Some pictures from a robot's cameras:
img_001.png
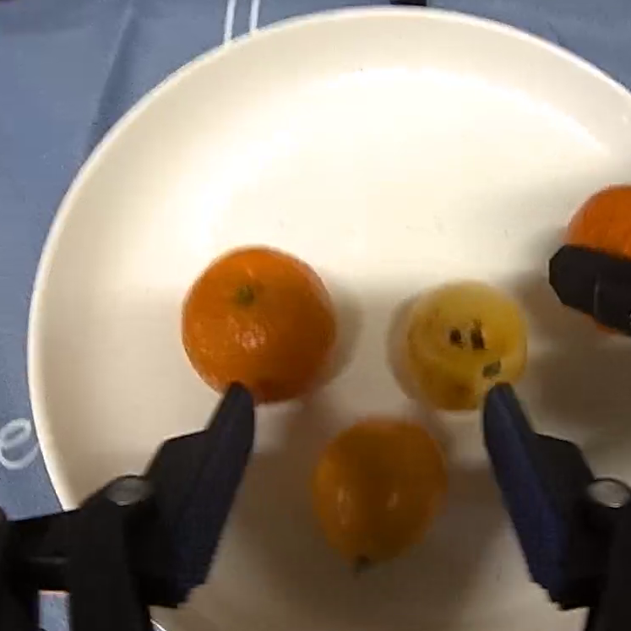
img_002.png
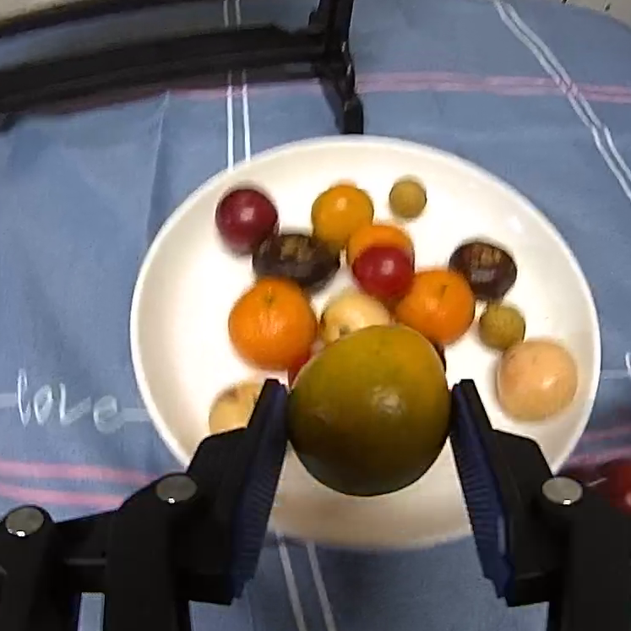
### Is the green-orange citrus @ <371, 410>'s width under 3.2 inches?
yes

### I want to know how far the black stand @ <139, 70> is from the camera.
about 14.5 inches

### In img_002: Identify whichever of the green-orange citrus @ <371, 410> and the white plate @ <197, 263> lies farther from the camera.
the white plate

